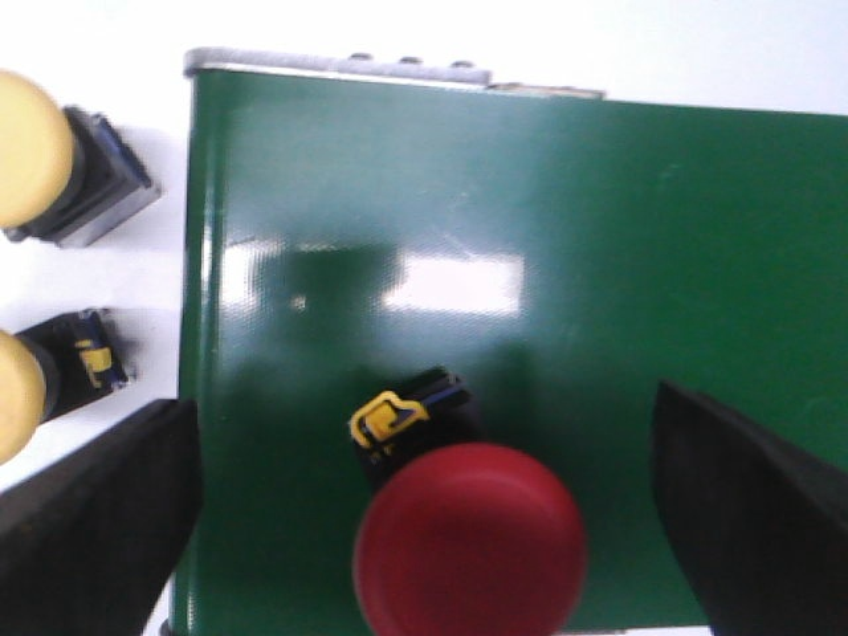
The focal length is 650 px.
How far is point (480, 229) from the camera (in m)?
0.179
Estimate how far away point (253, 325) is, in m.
0.173
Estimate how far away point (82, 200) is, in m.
0.196
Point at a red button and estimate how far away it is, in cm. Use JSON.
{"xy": [472, 537], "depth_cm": 12.1}
